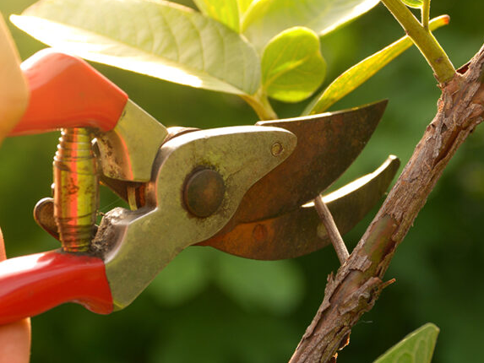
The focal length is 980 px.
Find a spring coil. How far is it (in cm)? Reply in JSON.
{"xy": [75, 189], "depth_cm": 25.7}
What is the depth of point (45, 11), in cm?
26.5
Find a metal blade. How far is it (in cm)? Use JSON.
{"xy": [307, 221], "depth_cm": 29.2}
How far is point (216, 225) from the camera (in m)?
0.275
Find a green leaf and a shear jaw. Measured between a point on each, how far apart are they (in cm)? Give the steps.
Green leaf: at (144, 37), depth ≈ 26.6 cm
Shear jaw: at (185, 201), depth ≈ 26.8 cm
Difference across the image ≈ 4.6 cm
Depth difference = 26.8 − 26.6 = 0.2 cm
Total distance = √(difference across the image² + depth difference²) = √(4.6² + 0.2²) = 4.6 cm
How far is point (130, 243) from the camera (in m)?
0.263
